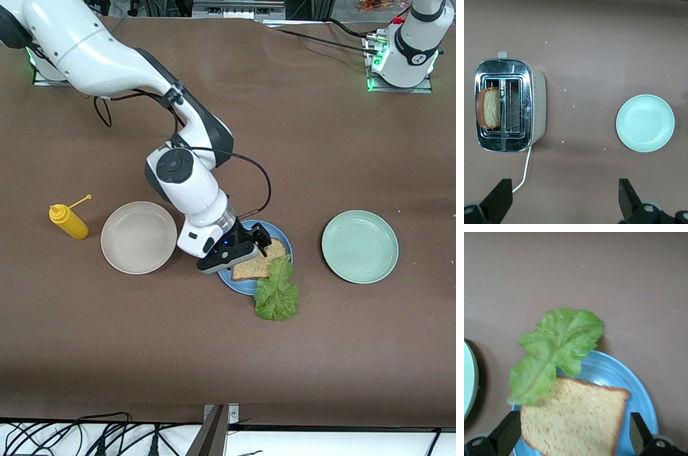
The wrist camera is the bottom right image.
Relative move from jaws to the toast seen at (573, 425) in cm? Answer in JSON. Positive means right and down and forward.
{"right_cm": -0.8, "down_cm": 4.4, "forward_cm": 6.4}
